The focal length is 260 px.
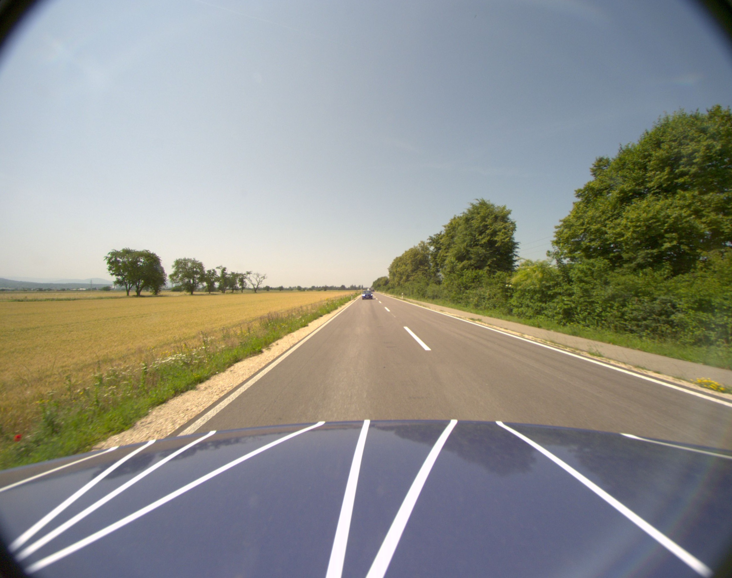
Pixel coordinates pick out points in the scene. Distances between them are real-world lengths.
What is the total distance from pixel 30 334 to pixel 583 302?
92.7 ft

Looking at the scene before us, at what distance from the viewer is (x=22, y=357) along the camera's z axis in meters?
10.0

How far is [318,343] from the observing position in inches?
325

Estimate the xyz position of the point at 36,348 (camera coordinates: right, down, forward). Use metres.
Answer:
(-14.04, 2.42, 10.90)

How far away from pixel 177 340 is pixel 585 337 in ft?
56.9

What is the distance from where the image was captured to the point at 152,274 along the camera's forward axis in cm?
7824

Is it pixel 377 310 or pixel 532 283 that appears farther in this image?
pixel 377 310

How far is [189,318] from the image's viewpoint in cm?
2014

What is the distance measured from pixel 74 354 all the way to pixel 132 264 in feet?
290

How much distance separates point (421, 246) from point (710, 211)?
54966 mm

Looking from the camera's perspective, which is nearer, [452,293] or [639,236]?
[639,236]

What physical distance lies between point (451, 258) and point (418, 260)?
34.0 metres

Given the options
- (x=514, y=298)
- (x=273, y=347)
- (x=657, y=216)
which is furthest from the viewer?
(x=514, y=298)

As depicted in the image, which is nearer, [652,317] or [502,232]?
[652,317]

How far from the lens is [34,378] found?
7.04m

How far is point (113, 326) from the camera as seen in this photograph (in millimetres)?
16284

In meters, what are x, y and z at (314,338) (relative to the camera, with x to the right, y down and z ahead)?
(-1.93, 1.68, 9.32)

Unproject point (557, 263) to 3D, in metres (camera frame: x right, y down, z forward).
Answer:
(9.36, -1.41, 12.69)

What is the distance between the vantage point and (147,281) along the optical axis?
3060 inches

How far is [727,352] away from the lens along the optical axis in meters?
6.77

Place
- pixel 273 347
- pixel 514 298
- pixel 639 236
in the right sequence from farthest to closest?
pixel 514 298
pixel 639 236
pixel 273 347

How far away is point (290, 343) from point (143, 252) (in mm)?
94011

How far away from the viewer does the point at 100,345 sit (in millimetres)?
11625
